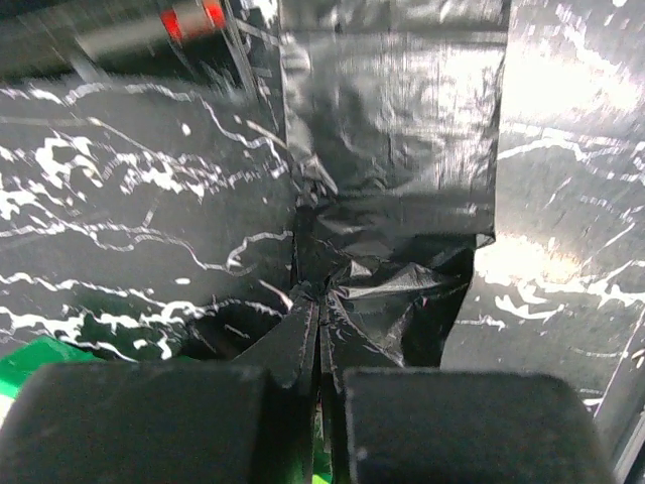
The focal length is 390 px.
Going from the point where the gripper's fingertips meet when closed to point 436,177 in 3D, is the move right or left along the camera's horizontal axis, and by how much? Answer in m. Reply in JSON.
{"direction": "right", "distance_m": 0.066}

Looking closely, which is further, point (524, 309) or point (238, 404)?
point (524, 309)

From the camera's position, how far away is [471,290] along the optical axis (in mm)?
244

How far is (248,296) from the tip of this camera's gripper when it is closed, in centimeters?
13.1

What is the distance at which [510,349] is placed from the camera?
254 mm

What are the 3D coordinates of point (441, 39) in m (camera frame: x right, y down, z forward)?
(0.061, -0.107, 0.203)

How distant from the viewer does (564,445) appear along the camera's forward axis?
1.18 inches

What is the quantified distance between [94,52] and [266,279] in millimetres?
159

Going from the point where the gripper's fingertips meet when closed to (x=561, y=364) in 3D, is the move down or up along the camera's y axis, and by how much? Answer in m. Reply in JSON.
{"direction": "down", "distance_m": 0.057}

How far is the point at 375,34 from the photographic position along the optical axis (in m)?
0.206

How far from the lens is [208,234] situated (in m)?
0.259

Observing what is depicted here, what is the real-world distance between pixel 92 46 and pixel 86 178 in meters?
0.144

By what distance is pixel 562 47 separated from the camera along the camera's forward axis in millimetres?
196

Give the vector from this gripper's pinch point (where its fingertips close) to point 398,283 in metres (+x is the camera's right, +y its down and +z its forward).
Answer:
(0.046, 0.003, 0.086)

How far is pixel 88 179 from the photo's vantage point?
0.851 ft

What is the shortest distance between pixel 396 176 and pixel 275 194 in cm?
7.4

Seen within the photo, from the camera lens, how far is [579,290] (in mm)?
235

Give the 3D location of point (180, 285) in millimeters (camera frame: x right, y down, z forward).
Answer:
(-100, 28, 275)

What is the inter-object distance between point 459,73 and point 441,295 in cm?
12.7

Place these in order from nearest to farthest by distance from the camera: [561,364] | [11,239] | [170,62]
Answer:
[170,62], [561,364], [11,239]

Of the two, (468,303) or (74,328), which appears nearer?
(468,303)

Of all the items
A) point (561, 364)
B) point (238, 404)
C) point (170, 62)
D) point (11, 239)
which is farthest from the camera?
point (11, 239)

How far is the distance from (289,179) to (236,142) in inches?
1.54

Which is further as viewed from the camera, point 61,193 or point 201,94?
point 61,193

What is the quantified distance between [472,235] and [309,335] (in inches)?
6.45

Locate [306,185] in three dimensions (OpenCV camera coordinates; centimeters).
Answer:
(-1.0, -3.7, 23.7)

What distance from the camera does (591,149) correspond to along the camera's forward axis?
8.22 inches
